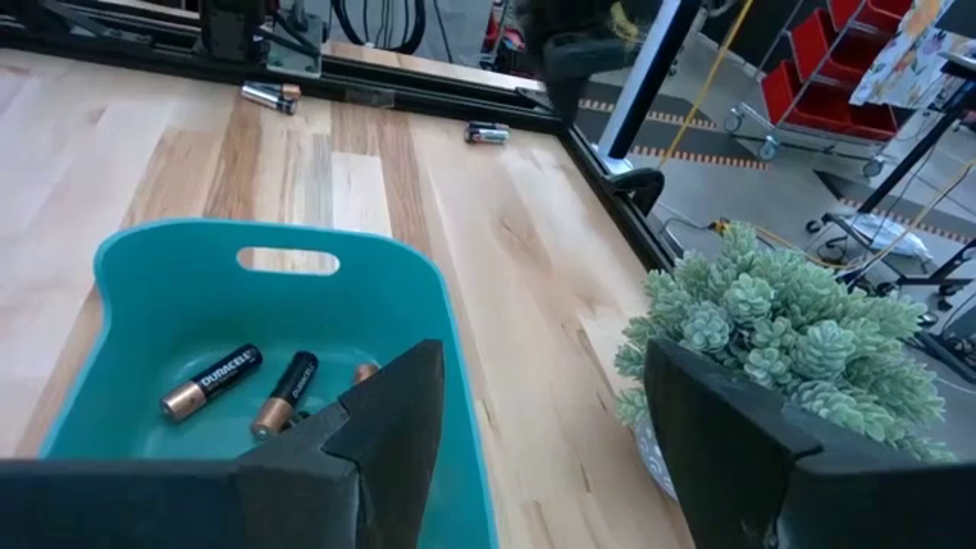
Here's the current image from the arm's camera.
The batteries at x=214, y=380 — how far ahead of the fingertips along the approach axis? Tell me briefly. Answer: About 10.8 centimetres.
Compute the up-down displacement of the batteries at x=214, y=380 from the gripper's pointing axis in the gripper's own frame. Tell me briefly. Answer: Looks like 7.5 centimetres down.
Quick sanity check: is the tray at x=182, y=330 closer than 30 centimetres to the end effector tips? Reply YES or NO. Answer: YES.
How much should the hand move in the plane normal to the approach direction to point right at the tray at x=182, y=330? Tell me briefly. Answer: Move 16.6 centimetres left and 5.5 centimetres down.
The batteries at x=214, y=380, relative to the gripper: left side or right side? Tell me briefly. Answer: It's left for the batteries at x=214, y=380.
